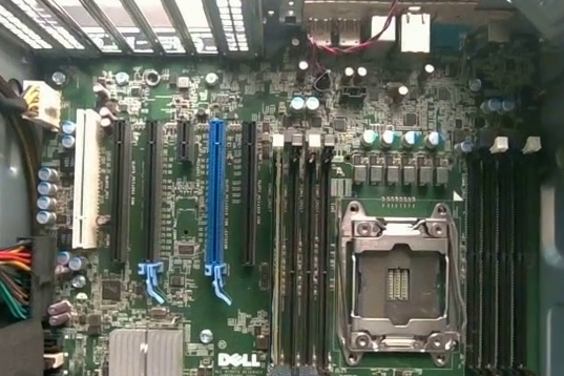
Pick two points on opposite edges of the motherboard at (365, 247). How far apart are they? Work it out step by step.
Actual size ≈ 30.7 cm
Edges: (58, 247), (537, 247)
Size in pixels = 537 - 58 = 479 px
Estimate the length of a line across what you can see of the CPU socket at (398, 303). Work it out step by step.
Actual size ≈ 8.4 cm
Edges: (398, 351), (399, 217)
Size in pixels = sqrt((399 - 398)^2 + (351 - 217)^2) = 134 px
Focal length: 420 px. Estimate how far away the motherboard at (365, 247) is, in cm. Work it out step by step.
Distance from the camera = focal length * actual size / size in pixels = 420 * 30.7 / 479 = 26.9 cm
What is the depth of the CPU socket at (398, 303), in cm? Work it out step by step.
Distance from the camera = focal length * actual size / size in pixels = 420 * 8.4 / 134 = 26.3 cm
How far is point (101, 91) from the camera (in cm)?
25.9
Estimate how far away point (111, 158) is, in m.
0.268
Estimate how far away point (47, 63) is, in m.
0.269
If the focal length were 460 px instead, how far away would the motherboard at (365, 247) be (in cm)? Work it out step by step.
Distance from the camera = focal length * actual size / size in pixels = 460 * 30.7 / 479 = 29.5 cm
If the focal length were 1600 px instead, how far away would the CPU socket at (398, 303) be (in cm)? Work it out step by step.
Distance from the camera = focal length * actual size / size in pixels = 1600 * 8.4 / 134 = 100.3 cm
